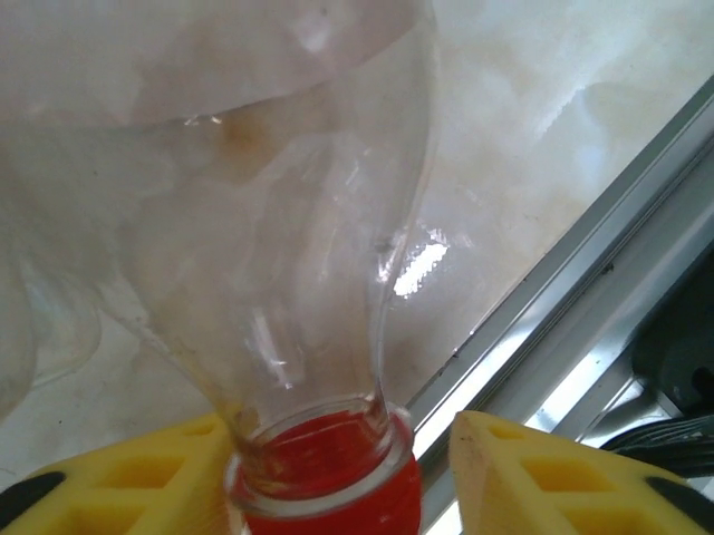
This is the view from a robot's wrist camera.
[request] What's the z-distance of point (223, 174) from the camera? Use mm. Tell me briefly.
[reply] Point (223, 174) is at a depth of 95 mm.
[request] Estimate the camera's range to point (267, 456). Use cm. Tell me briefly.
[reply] Point (267, 456) appears at a camera distance of 7.5 cm.
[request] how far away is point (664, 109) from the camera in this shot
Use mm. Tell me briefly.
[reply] The depth of point (664, 109) is 110 mm.
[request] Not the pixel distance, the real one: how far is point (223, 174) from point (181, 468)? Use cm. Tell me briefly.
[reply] Measured point to point, point (223, 174) and point (181, 468) are 5.9 cm apart.
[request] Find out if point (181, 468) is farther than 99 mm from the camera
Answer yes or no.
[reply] No
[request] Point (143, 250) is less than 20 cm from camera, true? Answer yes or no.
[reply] Yes
